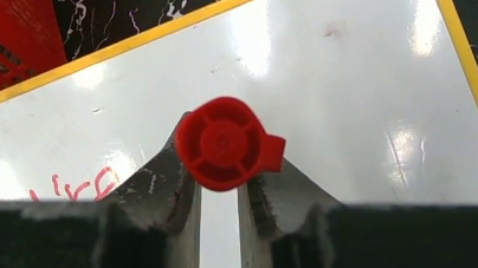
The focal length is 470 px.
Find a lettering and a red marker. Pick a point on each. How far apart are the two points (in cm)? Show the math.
Lettering: at (70, 189), depth ≈ 23.9 cm
Red marker: at (224, 143), depth ≈ 8.6 cm
Offset in the image plane ≈ 9.4 cm
Depth offset = 23.9 - 8.6 = 15.3 cm
Distance = sqrt(offset in the image plane^2 + depth offset^2) = sqrt(9.4^2 + 15.3^2) = 18.0 cm
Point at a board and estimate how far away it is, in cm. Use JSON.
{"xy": [342, 87], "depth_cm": 21.3}
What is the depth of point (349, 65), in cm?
21.3
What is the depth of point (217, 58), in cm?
22.7
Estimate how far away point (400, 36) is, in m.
0.21
